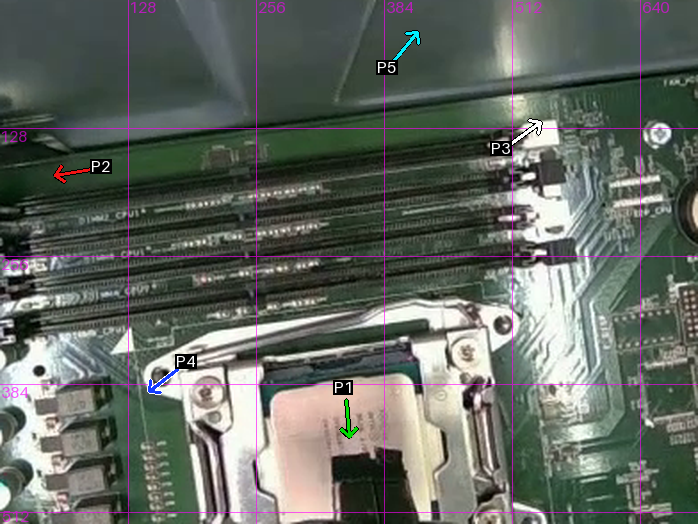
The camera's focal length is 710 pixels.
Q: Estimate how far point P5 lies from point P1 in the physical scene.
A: My estimate is 10.9 cm.
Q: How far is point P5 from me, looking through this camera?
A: The depth is 12.1 cm.
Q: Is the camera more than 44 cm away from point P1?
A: No
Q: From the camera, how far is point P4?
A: 19.1 cm or so.
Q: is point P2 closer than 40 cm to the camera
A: Yes
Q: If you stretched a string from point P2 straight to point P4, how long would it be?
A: Roughly 6.3 cm.
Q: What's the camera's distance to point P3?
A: Roughly 17.9 cm from the viewpoint.
